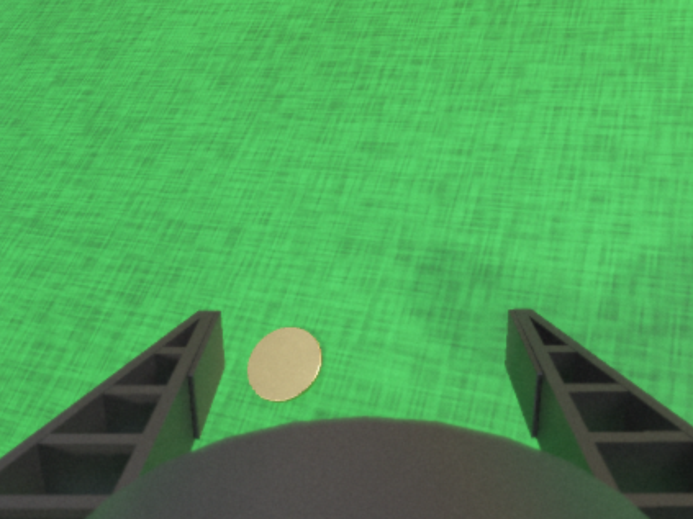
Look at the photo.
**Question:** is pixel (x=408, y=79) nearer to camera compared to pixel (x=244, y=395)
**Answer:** No.

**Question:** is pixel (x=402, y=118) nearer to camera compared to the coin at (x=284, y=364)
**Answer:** No.

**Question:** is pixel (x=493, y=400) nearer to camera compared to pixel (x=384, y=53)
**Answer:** Yes.

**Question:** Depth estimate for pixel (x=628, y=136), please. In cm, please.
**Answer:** 24.1 cm.

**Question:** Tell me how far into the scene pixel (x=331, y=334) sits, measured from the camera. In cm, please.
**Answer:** 23.6 cm.

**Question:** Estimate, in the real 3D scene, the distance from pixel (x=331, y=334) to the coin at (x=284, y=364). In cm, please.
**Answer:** 1.8 cm.

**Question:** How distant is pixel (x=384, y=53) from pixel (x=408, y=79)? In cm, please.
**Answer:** 2.1 cm.

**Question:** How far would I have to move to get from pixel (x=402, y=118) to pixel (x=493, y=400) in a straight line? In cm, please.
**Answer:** 12.0 cm.

